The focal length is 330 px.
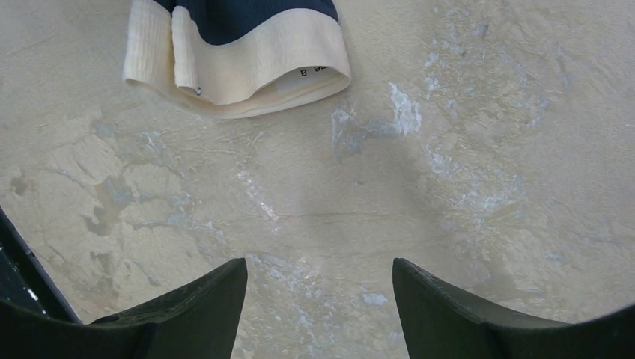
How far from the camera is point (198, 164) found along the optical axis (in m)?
0.22

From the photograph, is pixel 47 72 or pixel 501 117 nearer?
pixel 501 117

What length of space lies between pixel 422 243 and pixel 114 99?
0.750 ft

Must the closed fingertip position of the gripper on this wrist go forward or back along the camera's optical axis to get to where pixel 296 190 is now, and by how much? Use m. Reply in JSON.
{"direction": "forward", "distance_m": 0.070}

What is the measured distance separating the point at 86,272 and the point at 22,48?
0.534 feet

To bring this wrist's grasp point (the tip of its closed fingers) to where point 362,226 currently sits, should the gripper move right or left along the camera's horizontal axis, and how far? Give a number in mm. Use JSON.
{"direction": "right", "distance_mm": 28}

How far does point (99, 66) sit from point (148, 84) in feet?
0.38

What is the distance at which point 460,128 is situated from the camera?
0.20 m

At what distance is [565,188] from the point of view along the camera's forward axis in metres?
0.20

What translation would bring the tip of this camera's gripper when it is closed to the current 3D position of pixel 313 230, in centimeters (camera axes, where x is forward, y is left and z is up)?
(7.3, 0.4, 0.4)

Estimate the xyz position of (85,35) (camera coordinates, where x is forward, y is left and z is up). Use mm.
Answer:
(214, 159, 99)

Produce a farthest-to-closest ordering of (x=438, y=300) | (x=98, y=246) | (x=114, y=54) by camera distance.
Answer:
(x=98, y=246) > (x=114, y=54) > (x=438, y=300)

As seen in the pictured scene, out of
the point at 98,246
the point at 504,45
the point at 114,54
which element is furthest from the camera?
the point at 98,246

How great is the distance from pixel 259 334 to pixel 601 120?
0.862 feet

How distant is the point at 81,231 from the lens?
0.775 ft

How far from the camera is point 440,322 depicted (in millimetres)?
87

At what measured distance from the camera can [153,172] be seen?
22.4cm

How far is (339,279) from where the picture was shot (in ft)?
0.73

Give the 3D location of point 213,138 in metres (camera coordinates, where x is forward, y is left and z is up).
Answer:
(0.217, 0.073, 0.030)

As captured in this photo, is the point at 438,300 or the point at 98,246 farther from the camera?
the point at 98,246

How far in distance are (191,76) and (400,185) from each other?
0.445 feet

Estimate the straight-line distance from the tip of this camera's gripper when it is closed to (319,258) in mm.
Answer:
77

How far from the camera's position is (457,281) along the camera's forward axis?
0.707ft

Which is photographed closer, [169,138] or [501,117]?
[501,117]

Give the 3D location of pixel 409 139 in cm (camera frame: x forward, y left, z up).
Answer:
(20.4, -5.4, 2.8)

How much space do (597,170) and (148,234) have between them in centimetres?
29.9

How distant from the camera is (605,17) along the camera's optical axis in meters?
0.18
